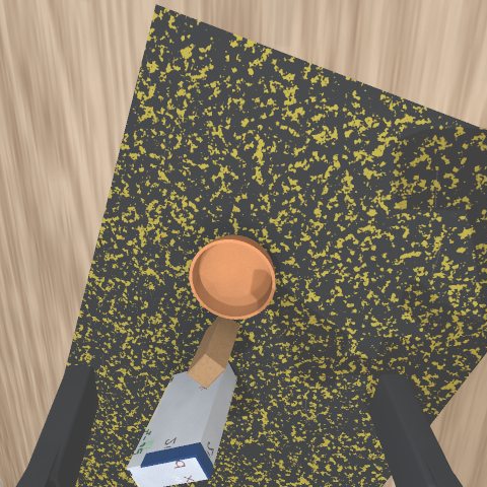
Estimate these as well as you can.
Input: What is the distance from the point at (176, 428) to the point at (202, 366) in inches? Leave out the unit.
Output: 1.7
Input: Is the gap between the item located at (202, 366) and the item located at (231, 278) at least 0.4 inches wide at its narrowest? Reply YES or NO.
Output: NO
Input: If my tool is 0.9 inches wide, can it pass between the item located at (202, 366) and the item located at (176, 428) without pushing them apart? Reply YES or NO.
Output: NO
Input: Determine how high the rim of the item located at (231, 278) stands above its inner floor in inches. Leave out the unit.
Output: 0.5
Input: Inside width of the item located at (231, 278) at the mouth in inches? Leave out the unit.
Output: 2.0
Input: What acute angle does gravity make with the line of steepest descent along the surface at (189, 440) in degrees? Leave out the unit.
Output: 0
